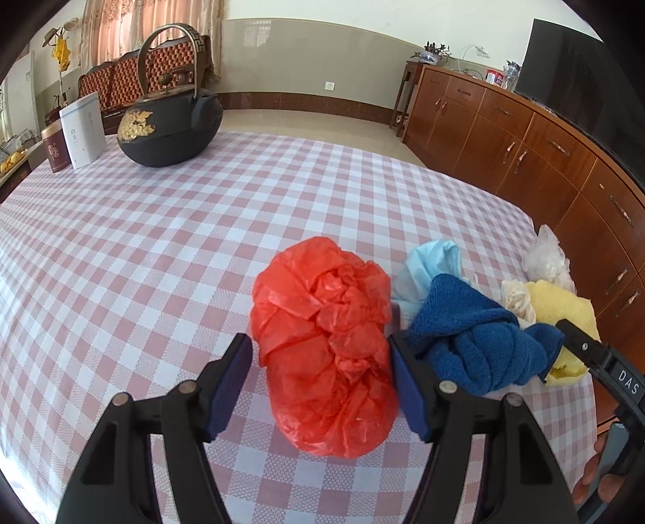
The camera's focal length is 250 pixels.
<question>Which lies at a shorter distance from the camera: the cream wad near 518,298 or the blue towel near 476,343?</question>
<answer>The blue towel</answer>
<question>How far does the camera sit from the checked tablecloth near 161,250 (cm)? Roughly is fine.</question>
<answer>16 cm</answer>
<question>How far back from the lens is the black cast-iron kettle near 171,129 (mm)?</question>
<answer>201 mm</answer>
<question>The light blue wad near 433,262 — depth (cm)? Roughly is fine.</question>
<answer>14 cm</answer>
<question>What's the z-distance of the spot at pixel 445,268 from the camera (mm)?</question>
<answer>133 mm</answer>
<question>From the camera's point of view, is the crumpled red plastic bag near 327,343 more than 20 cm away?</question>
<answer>Nope</answer>
